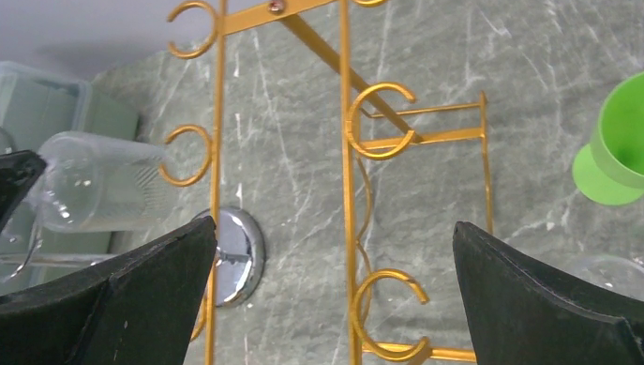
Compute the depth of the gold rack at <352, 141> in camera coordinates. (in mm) ~177 mm.
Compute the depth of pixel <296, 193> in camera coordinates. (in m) ~0.574 m.
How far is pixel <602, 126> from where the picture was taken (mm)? ~300 mm.
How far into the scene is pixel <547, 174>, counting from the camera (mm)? ~441 mm.
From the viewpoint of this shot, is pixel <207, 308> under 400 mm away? Yes.
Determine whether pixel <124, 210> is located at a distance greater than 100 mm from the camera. Yes.
